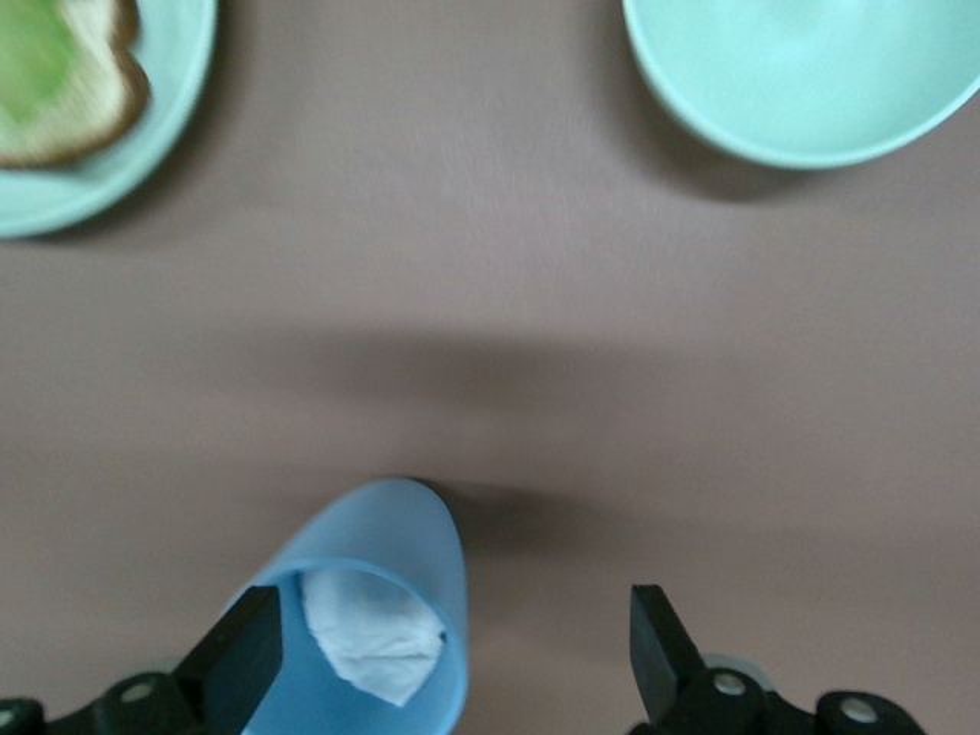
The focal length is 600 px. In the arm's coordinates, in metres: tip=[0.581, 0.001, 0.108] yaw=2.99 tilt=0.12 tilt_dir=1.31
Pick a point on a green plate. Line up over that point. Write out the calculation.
Green plate: pixel (46, 199)
Spot straight below the gripper: (475, 456)
Gap right in the picture ≈ -0.178 m
Gap up in the picture ≈ 0.118 m
Picture right, in the arm's axes = (cos(yaw), sin(yaw)) = (cos(2.99), sin(2.99)) = (-0.989, 0.151)
Picture up, in the arm's axes = (-sin(yaw), cos(yaw)) = (-0.151, -0.989)
Move = gap right * picture right + gap up * picture up = -0.178 * (-0.989, 0.151) + 0.118 * (-0.151, -0.989) = (0.158, -0.144) m
New position = tip + move = (0.581, 0.001) + (0.158, -0.144) = (0.739, -0.143) m
Distance to move = sqrt(0.158^2 + (-0.144)^2) = 0.214 m
Already lined up (within 0.02 m)? 0.214 >= 0.02, so no
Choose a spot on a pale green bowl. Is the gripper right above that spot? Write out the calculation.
Pale green bowl: pixel (787, 83)
Spot straight below the gripper: (475, 456)
Gap right in the picture ≈ 0.129 m
Gap up in the picture ≈ 0.158 m
Picture right, in the arm's axes = (cos(yaw), sin(yaw)) = (cos(2.99), sin(2.99)) = (-0.989, 0.151)
Picture up, in the arm's axes = (-sin(yaw), cos(yaw)) = (-0.151, -0.989)
Move = gap right * picture right + gap up * picture up = 0.129 * (-0.989, 0.151) + 0.158 * (-0.151, -0.989) = (-0.151, -0.137) m
New position = tip + move = (0.581, 0.001) + (-0.151, -0.137) = (0.430, -0.136) m
Distance to move = sqrt((-0.151)^2 + (-0.137)^2) = 0.204 m
Lined up (within 0.02 m)? 0.204 >= 0.02, so no
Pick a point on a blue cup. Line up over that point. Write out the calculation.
Blue cup: pixel (389, 529)
Spot straight below the gripper: (475, 456)
Gap right in the picture ≈ -0.028 m
Gap up in the picture ≈ -0.001 m
Picture right, in the arm's axes = (cos(yaw), sin(yaw)) = (cos(2.99), sin(2.99)) = (-0.989, 0.151)
Picture up, in the arm's axes = (-sin(yaw), cos(yaw)) = (-0.151, -0.989)
Move = gap right * picture right + gap up * picture up = -0.028 * (-0.989, 0.151) + (-0.001) * (-0.151, -0.989) = (0.028, -0.003) m
New position = tip + move = (0.581, 0.001) + (0.028, -0.003) = (0.609, -0.002) m
Distance to move = sqrt(0.028^2 + (-0.003)^2) = 0.028 m
Already lined up (within 0.02 m)? 0.028 >= 0.02, so no
